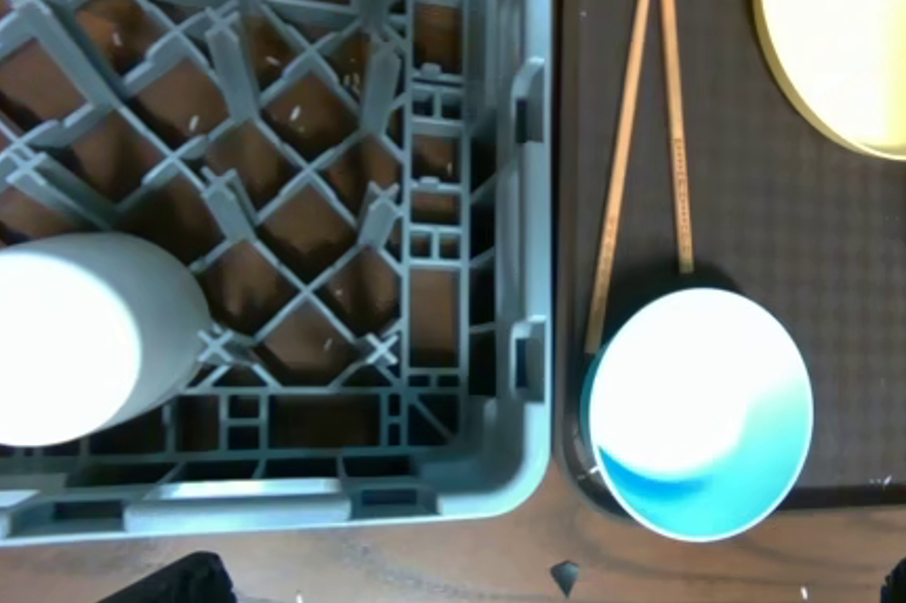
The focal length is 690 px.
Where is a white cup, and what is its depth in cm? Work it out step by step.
Pixel: (55, 324)
Endpoints: (26, 245), (89, 432)
Span in pixels = sqrt((89 - 26)^2 + (432 - 245)^2) = 197 px
Actual span: about 5.6 cm
Distance from the camera = focal length * actual span / span in pixels = 690 * 5.6 / 197 = 19.6 cm
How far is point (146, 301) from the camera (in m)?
0.211
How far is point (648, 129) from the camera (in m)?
0.369
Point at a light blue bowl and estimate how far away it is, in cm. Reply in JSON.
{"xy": [696, 398], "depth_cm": 36.5}
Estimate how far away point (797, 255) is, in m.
0.397
